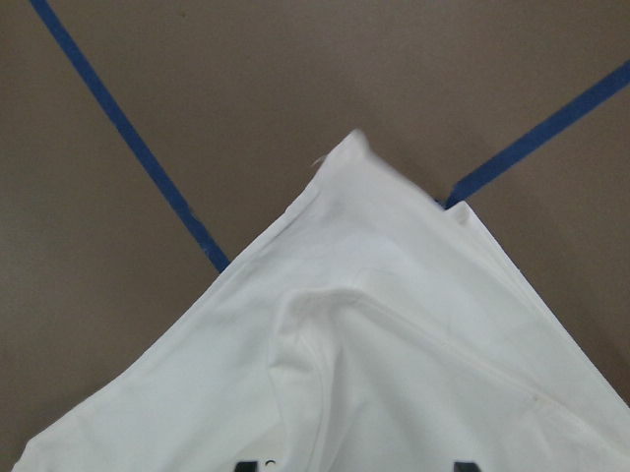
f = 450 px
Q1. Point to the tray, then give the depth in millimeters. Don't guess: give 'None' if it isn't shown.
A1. None

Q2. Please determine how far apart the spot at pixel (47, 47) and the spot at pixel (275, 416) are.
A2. 278mm.

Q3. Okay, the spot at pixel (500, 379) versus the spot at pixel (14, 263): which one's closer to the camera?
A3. The spot at pixel (500, 379).

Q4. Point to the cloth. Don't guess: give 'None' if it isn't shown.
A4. (394, 324)

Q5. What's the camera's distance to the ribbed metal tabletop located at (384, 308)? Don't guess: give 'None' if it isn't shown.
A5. None

